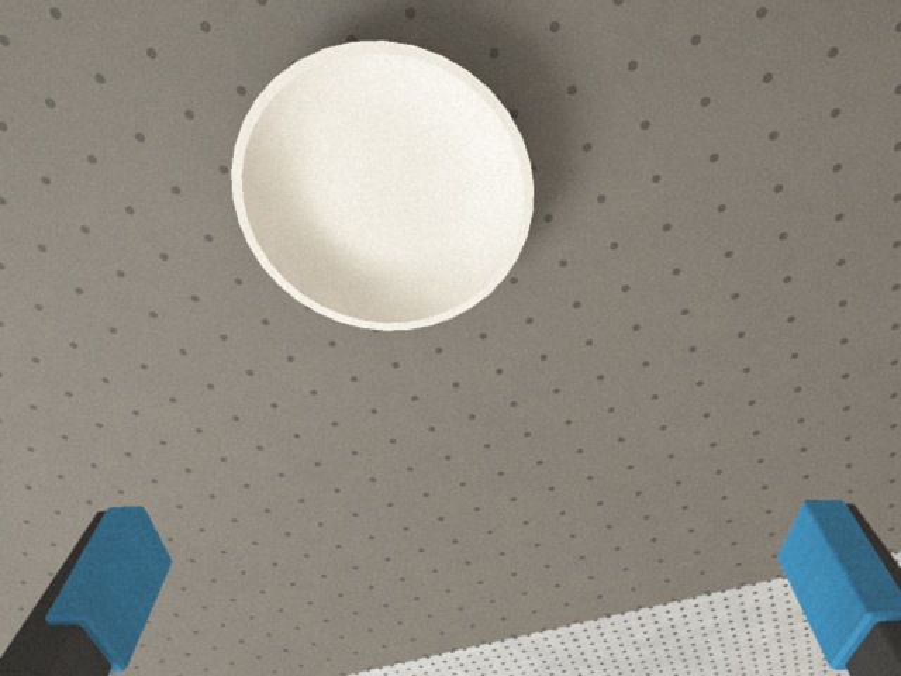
(1) How big is the gap between the gripper tips and the bowl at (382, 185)? Tell me briefly.
Solution: The fingertips are 5.1 inches from the bowl.
(2) how far is the spot at (235, 303) in front of gripper along the direction its pointing
Tell me briefly.
Solution: 5.0 inches more.
(3) Under 10 inches from my fingertips to the spot at (606, 372)?
Solution: Yes
(4) Does the spot at (603, 514) lie closer than 11 inches to the tips of the claw?
Solution: Yes
